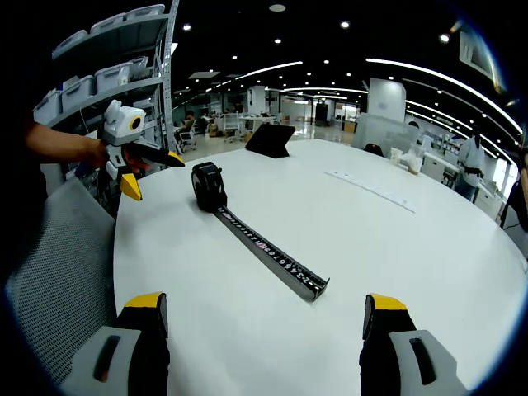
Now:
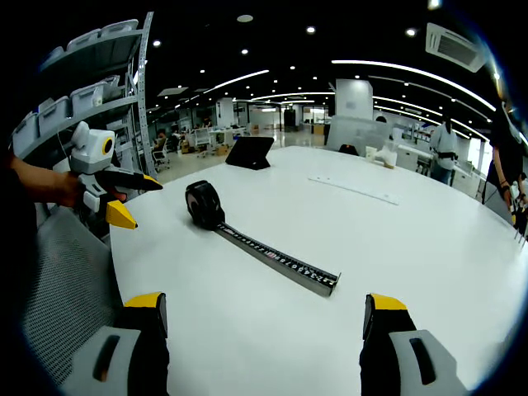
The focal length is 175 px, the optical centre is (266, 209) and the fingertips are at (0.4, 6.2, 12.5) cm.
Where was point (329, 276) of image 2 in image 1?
[317, 280]
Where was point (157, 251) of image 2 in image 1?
[155, 225]
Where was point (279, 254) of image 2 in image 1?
[270, 246]
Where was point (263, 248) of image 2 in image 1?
[256, 237]
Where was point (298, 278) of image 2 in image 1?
[284, 276]
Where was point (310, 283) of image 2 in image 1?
[295, 284]
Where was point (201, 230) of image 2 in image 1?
[201, 211]
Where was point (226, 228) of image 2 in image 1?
[225, 212]
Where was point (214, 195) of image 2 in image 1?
[217, 178]
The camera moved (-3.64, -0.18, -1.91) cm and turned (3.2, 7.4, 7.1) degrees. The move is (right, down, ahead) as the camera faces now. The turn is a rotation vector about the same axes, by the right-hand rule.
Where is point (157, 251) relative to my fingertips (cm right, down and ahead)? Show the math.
Match in image 1: (155, 225)
Lens distortion: noticeable, but triangulation still works here
Without the rotation = (155, 225) rotated by (-3.2, -7.4, -7.1) degrees = (123, 254)
Shift in x = 123 - 157 = -34 px
Pixels from centre = 123 - 266 = -143 px
Depth = (focal length * move right - pixels from centre * move ahead) / shift = (175 * (-3.64) - (-143) * (-1.91)) / (-34) = (-637 - 273.13) / (-34) = -910.13 / (-34) = 26.8 cm
Right of the camera ≈ -20.0 cm
Down from the camera ≈ 7.6 cm
Offset = (right, down, depth) - fingertips = (-20.0, 7.6, 26.8) - (0.4, 6.2, 12.5) = (-20.4, 1.4, 14.3) cm
Would the fingertips close on that exact spot? no
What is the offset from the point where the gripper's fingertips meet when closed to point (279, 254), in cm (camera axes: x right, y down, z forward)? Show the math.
Match in image 1: (270, 246)
Lens distortion: small
Without the rotation = (270, 246) rotated by (-3.2, -7.4, -7.1) degrees = (253, 257)
Shift in x = 253 - 279 = -26 px
Pixels from centre = 253 - 266 = -13 px
Depth = (focal length * move right - pixels from centre * move ahead) / shift = (175 * (-3.64) - (-13) * (-1.91)) / (-26) = (-637 - 24.83) / (-26) = -661.83 / (-26) = 25.5 cm
Right of the camera = (x - centre x) * depth / focal length = (279 - 266) * 25.5 / 175 = 1.9 cm
Down from the camera = (y - centre y) * depth / focal length = (254 - 209) * 25.5 / 175 = 6.6 cm
Offset = (right, down, depth) - fingertips = (1.9, 6.6, 25.5) - (0.4, 6.2, 12.5) = (1.5, 0.4, 13.0) cm
Would the fingertips close on that exact spot? no
